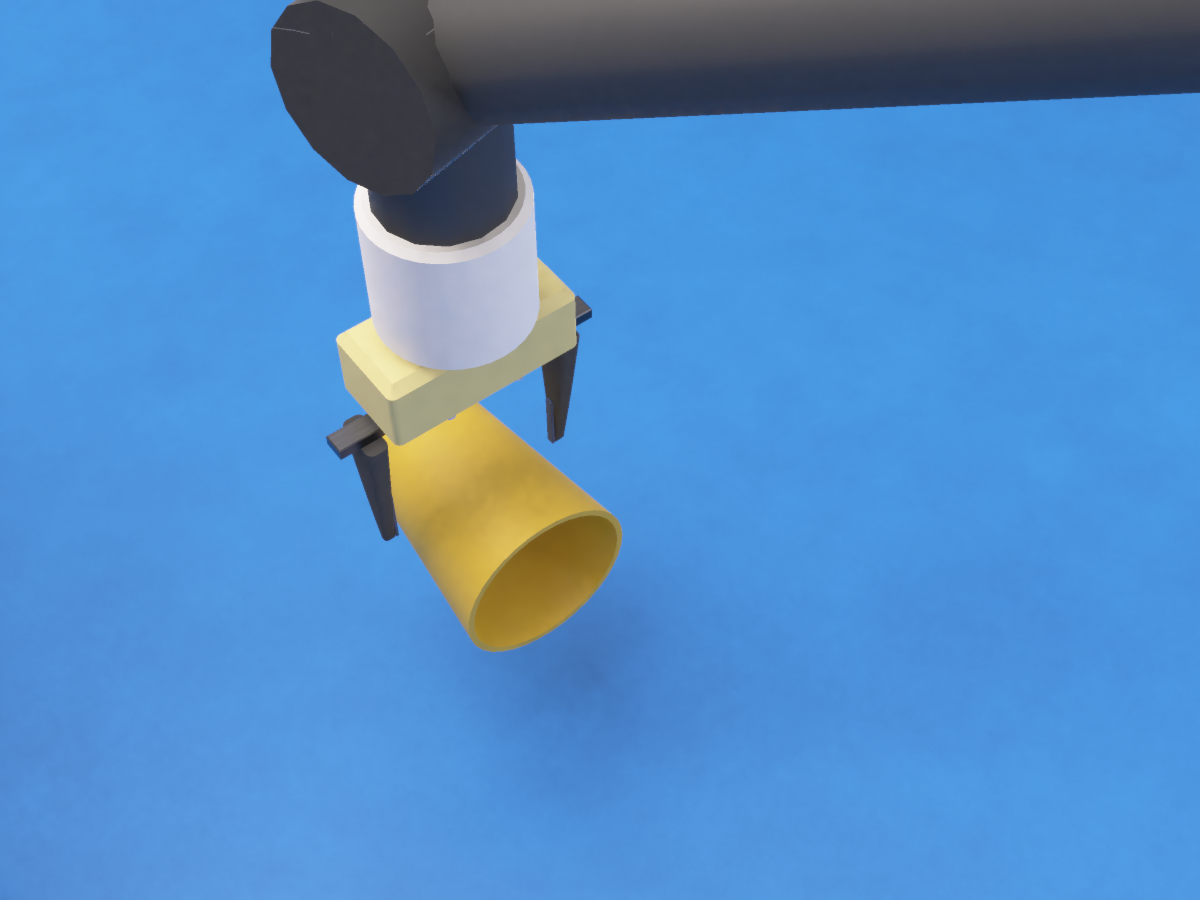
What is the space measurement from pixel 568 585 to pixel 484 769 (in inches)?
4.25

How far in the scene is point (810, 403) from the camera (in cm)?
105.7

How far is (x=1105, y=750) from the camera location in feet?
2.889

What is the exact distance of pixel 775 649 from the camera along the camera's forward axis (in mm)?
932

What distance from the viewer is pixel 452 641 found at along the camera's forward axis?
37.21 inches

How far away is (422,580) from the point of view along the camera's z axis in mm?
975

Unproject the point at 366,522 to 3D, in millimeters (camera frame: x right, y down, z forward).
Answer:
(-128, 40, 1007)

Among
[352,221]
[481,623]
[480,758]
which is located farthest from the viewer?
[352,221]

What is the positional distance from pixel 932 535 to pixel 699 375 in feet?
0.583

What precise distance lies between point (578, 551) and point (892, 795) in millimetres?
190

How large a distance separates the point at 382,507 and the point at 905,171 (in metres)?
0.557

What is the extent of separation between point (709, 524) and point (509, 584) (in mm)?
175

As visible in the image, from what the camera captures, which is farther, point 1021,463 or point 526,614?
point 1021,463

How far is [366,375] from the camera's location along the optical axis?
0.720 meters

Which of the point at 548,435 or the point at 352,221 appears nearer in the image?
the point at 548,435

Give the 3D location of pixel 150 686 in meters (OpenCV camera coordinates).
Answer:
(-0.229, 0.121, 0.933)

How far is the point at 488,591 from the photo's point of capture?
2.786ft

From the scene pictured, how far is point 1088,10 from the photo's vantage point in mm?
442

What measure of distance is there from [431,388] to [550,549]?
0.519 feet

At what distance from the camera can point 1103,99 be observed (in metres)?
1.254

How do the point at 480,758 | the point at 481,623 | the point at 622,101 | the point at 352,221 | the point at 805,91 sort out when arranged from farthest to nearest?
the point at 352,221 → the point at 480,758 → the point at 481,623 → the point at 622,101 → the point at 805,91

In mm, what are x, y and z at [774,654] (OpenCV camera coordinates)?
(89, 104, 930)

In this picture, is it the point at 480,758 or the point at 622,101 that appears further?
the point at 480,758
